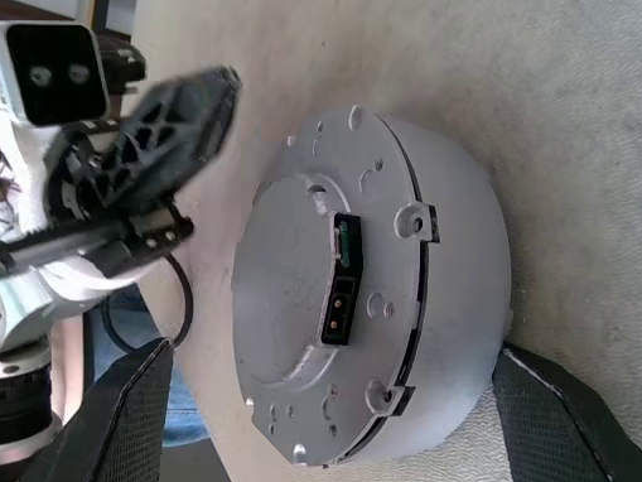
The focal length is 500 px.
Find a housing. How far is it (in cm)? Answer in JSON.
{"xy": [450, 321], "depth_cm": 9.6}
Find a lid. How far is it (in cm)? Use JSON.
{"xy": [312, 313], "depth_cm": 11.3}
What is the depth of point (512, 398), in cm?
8.9
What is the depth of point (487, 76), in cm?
12.8
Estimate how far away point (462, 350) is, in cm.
9.8
